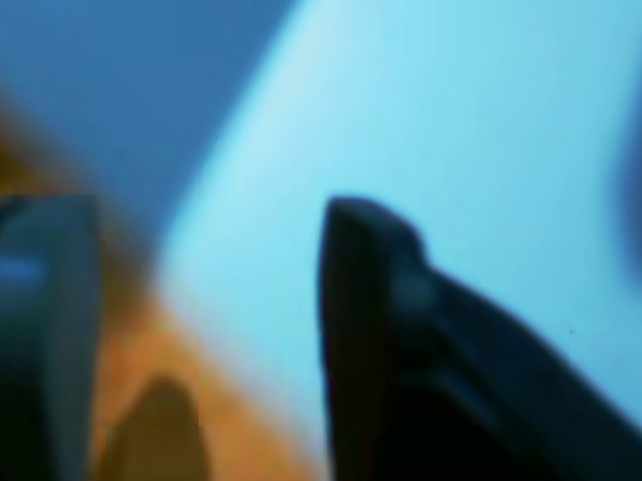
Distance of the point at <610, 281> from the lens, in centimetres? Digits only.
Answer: 23.6
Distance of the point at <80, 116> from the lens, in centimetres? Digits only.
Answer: 16.9
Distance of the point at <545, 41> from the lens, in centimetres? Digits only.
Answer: 23.7
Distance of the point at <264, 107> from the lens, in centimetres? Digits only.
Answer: 19.1
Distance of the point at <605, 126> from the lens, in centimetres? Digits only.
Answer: 24.3
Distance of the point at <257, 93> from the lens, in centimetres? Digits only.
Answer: 19.0
